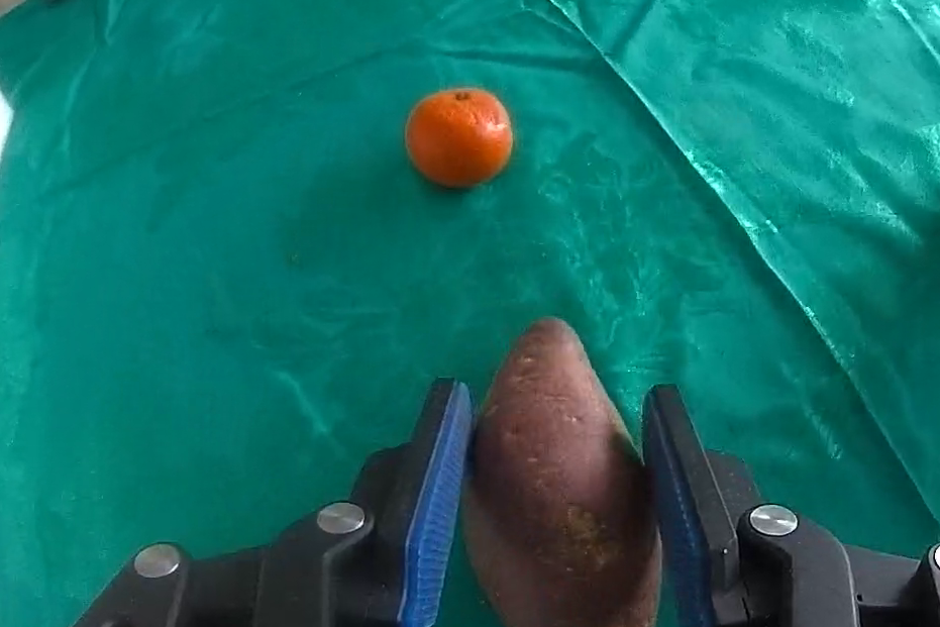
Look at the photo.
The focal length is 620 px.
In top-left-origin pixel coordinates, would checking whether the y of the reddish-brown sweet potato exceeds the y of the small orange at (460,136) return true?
yes
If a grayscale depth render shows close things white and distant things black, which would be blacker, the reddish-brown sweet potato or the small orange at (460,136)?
the small orange
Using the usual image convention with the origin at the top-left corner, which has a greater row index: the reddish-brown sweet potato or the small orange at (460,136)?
the reddish-brown sweet potato
